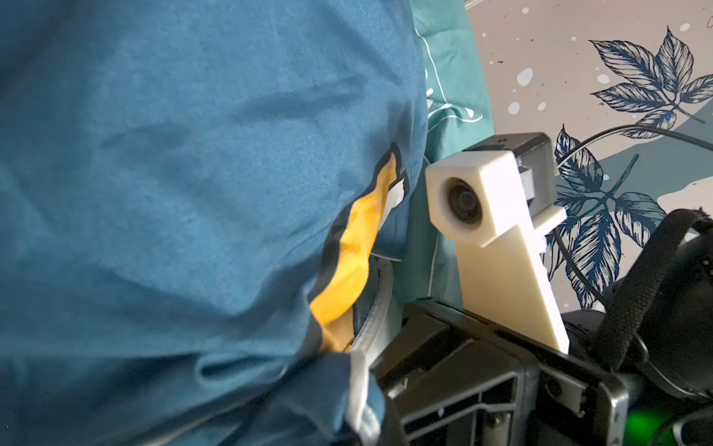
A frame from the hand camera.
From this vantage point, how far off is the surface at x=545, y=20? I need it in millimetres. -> 692
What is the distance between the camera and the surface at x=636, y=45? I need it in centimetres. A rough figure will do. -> 61
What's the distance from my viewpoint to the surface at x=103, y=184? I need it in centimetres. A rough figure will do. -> 6
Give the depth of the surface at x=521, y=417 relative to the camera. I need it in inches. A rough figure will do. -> 5
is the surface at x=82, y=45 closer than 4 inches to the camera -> yes
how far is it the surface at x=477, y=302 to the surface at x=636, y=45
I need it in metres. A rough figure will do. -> 0.73
